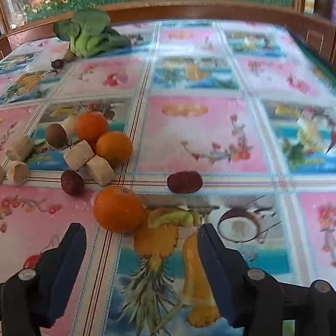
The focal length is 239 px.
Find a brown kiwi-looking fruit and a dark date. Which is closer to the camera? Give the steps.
Brown kiwi-looking fruit: at (56, 135), depth ≈ 23.2 cm
Dark date: at (72, 183), depth ≈ 18.5 cm
Compare the depths: 18.5 < 23.2
Closer to the camera: dark date
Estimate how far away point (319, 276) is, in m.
0.12
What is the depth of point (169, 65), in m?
0.35
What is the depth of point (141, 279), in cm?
13.9
